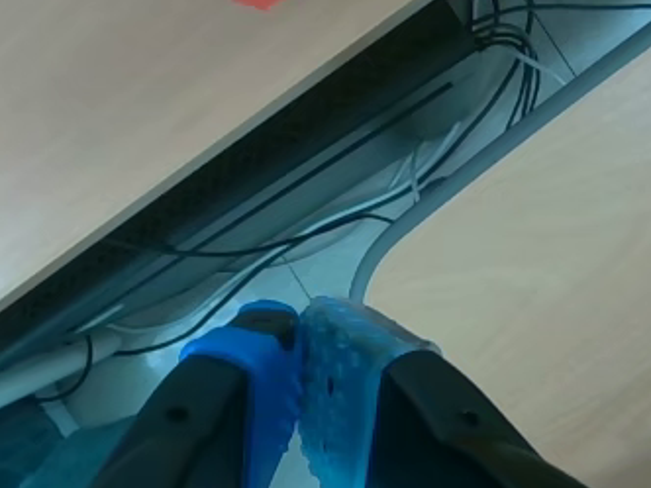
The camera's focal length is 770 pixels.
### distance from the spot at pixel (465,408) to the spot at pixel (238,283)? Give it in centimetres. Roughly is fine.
102 centimetres

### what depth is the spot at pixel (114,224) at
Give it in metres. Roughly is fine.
0.41 metres

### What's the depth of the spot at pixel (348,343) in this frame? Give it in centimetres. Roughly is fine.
11 centimetres

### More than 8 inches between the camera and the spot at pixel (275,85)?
Yes

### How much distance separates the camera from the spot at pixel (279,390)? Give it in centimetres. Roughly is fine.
12 centimetres

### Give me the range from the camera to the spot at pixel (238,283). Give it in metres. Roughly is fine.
1.11 metres

